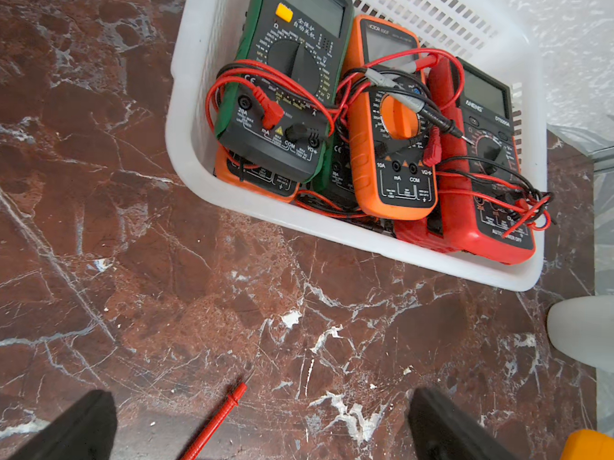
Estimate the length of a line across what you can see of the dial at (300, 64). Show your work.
Physical size ≈ 4.2 cm
Edge pixels: (272, 45), (320, 78)
Size in pixels = √((320 − 272)² + (78 − 45)²) = 58 px
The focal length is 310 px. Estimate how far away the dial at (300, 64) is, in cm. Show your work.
Distance = focal length × physical size / size in pixels = 310 × 4.2 / 58 = 22.4 cm
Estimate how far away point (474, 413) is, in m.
0.381
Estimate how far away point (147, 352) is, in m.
0.247
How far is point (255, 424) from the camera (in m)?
0.274
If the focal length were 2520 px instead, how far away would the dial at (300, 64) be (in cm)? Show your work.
Distance = focal length × physical size / size in pixels = 2520 × 4.2 / 58 = 182.5 cm
